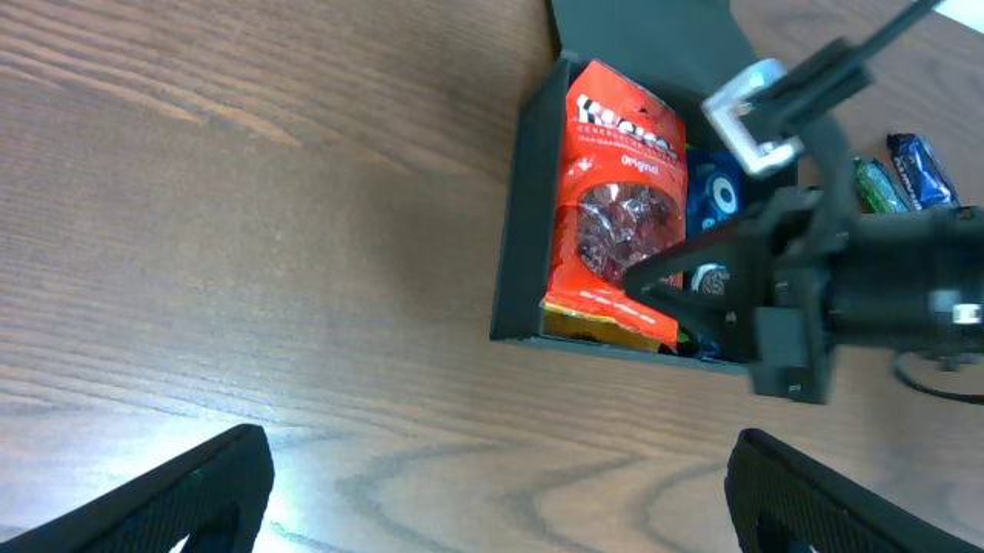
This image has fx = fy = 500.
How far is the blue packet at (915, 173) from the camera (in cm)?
46.4
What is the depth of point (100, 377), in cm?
28.3
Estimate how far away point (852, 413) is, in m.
0.46
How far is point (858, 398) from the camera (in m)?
0.46
